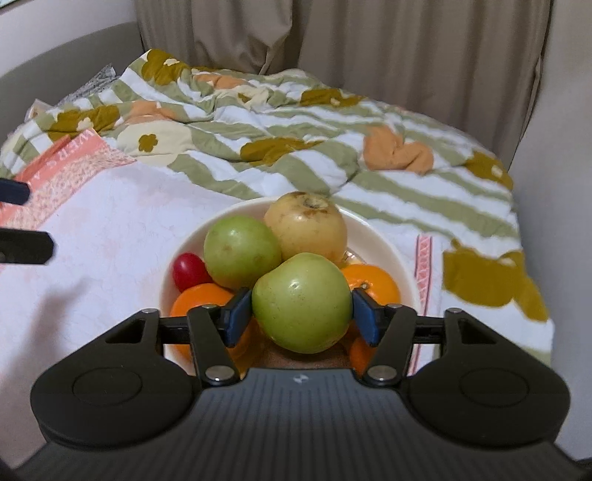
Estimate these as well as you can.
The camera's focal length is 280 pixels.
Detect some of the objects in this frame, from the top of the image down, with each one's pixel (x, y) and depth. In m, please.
beige curtain: [470, 66], 0.870 m
green striped floral blanket: [241, 135], 0.743 m
white bowl: [364, 241], 0.244 m
red cherry tomato: [188, 271], 0.195 m
orange tangerine: [375, 282], 0.179 m
orange tangerine: [201, 294], 0.172 m
orange tangerine: [360, 354], 0.141 m

